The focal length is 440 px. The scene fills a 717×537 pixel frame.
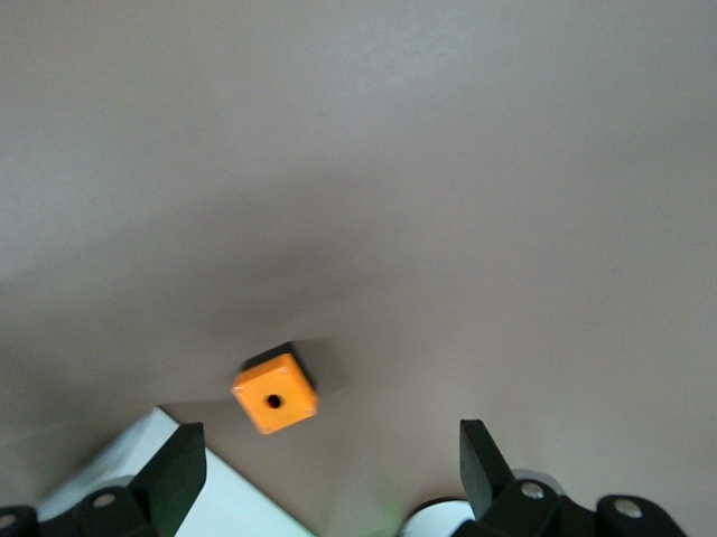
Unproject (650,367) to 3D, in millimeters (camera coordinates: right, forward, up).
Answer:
(405, 602, -137)

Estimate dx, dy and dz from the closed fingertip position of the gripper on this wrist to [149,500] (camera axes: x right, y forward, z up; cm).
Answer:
(-4.5, -5.1, -0.1)

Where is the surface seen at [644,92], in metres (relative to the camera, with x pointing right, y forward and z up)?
(0.316, 0.479, 0.199)

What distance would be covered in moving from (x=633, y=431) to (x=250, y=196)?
641mm

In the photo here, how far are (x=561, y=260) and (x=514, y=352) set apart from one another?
0.14 m

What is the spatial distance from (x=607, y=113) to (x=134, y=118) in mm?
528

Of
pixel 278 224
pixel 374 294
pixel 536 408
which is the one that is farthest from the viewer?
pixel 536 408

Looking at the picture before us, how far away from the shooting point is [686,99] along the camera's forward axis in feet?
1.58

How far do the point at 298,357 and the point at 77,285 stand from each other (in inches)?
11.46

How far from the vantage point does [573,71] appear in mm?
470

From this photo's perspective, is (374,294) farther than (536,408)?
No

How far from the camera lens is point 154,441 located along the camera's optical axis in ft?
1.78

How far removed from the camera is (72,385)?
58.6 centimetres

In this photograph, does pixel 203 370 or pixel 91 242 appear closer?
pixel 91 242

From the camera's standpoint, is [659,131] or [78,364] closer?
[659,131]

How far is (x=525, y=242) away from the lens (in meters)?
0.54

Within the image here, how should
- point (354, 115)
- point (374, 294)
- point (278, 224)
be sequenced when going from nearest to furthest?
1. point (354, 115)
2. point (278, 224)
3. point (374, 294)

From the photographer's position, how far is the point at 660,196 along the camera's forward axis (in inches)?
20.45

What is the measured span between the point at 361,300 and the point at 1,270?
445 mm

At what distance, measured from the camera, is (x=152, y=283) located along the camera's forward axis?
540 millimetres

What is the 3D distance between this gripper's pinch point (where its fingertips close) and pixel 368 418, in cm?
48.0

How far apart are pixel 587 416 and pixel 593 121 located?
1.357ft

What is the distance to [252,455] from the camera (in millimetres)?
635

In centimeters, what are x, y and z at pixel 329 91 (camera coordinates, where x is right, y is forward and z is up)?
(-3.4, 47.0, 19.5)

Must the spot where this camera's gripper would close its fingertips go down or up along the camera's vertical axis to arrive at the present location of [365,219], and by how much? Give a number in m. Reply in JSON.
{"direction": "up", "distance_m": 0.120}

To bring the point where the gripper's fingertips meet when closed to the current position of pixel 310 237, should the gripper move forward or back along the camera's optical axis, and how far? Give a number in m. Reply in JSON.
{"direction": "forward", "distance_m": 0.362}

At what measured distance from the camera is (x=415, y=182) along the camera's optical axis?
50.7 centimetres
